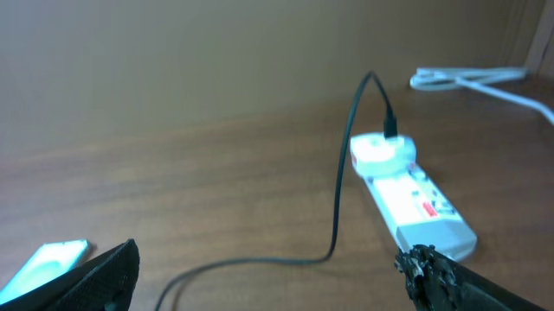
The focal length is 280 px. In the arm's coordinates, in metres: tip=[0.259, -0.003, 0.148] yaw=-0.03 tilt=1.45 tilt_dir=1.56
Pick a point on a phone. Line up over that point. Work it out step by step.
Phone: pixel (56, 257)
Where the gripper would land: below the image
Offset right in the image ~ -0.281 m
Offset up in the image ~ 0.147 m
Image right, in the arm's axes = (cos(yaw), sin(yaw)) = (cos(-0.03), sin(-0.03)) = (1.000, -0.030)
Image up, in the arm's axes = (-sin(yaw), cos(yaw)) = (0.030, 1.000)
Move = offset right * image right + offset up * image up = -0.281 * (1.000, -0.030) + 0.147 * (0.030, 1.000) = (-0.277, 0.155) m
Goal = tip + move = (0.259, -0.003) + (-0.277, 0.155) = (-0.018, 0.152) m
Length of the move = sqrt((-0.277)**2 + 0.155**2) = 0.317 m
Lined up to begin with (within 0.02 m)? 0.317 >= 0.02, so no
